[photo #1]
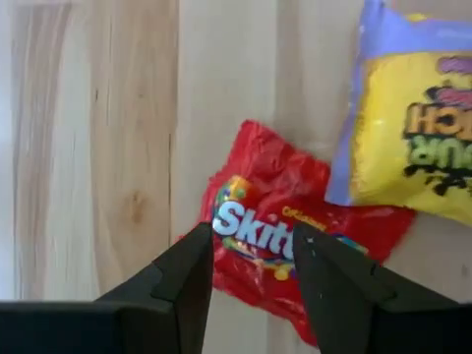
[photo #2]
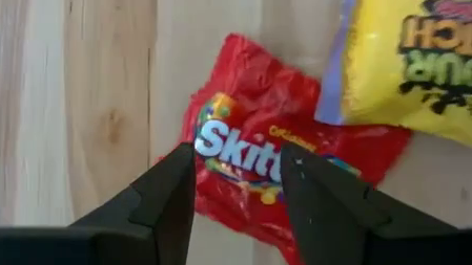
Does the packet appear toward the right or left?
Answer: right
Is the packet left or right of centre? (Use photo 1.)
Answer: right
